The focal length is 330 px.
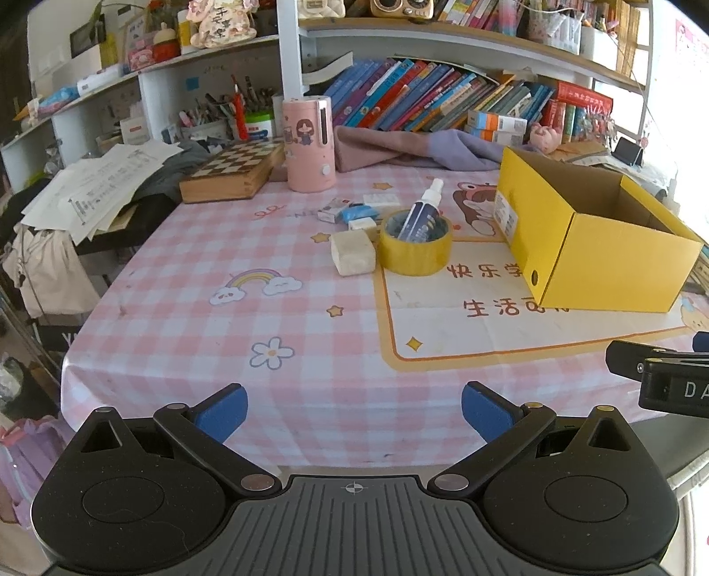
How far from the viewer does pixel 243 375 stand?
272 mm

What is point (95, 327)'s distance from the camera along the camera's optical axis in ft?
1.026

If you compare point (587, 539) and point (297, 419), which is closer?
point (587, 539)

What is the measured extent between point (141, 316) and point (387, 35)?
31.23 inches

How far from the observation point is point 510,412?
9.6cm

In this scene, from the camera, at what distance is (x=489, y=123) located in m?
0.651

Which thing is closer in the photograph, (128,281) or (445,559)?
(445,559)

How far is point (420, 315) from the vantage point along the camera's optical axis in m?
0.324

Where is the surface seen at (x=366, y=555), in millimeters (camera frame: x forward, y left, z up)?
(42, -2, -40)

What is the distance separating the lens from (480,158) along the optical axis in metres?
0.658

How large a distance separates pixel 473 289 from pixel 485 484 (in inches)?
12.33

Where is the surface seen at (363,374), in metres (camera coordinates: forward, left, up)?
(0.273, -0.006, -0.057)

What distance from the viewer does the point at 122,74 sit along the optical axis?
586 mm

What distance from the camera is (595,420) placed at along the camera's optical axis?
2.87 inches

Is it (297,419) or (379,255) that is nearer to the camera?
(297,419)

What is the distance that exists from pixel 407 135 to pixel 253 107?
463 millimetres

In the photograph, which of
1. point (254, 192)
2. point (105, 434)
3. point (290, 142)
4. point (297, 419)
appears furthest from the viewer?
point (254, 192)

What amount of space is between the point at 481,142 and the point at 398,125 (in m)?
0.210

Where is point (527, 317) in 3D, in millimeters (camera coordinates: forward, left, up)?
(317, -181, -12)

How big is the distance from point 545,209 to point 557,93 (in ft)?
2.208

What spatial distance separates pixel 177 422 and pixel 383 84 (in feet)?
2.667

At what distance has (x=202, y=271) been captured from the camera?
0.387 meters

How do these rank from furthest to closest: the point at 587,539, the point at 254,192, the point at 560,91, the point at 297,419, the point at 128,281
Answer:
the point at 560,91 → the point at 254,192 → the point at 128,281 → the point at 297,419 → the point at 587,539
